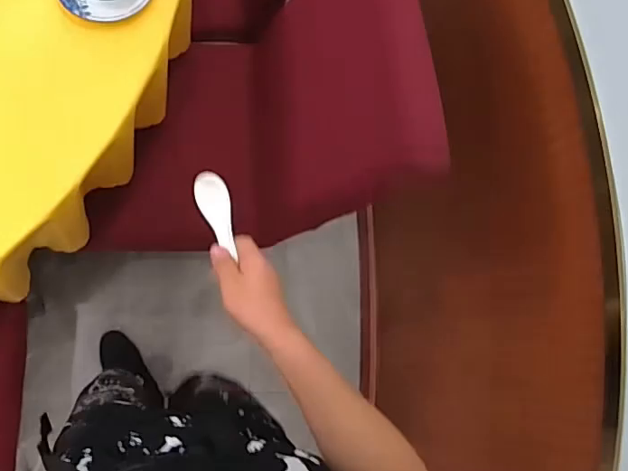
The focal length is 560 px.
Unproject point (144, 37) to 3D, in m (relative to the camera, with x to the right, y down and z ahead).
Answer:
(-0.246, -0.300, 0.779)

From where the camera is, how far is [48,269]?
1344 mm

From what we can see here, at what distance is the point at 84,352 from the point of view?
137.2cm

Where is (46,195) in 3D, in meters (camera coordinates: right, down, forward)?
(-0.361, -0.053, 0.695)

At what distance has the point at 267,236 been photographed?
109.6cm

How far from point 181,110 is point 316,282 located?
31.26 inches

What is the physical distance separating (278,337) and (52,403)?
3.476ft

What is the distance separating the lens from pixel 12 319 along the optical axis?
0.901 metres

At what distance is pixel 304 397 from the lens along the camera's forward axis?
544mm

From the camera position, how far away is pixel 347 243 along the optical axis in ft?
5.621

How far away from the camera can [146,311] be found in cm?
143.9

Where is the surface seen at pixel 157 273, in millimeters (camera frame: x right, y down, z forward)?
(-416, 104, 1451)

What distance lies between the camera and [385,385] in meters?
1.479

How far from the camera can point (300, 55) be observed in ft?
2.835
